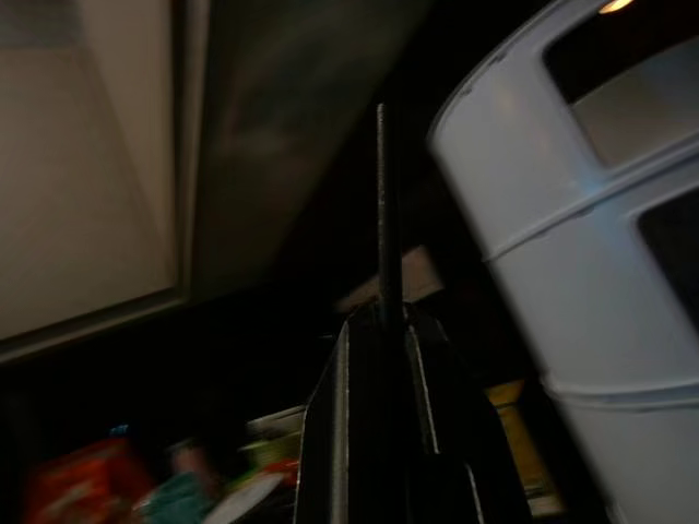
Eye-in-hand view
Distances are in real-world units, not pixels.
Between the spot at pixel (321, 415) and the spot at pixel (346, 379), what's the distance? Around 0.3 in.
Would you say the spot at pixel (346, 379) sits under 2 in away from the camera? Return a boolean. False
If you stretched a string from the spot at pixel (650, 259) straight to the spot at pixel (628, 197), how long would it be? Around 1.2 in.
Please tell me the depth of the spot at pixel (628, 197) as seen from the camera. Around 7.9 in.
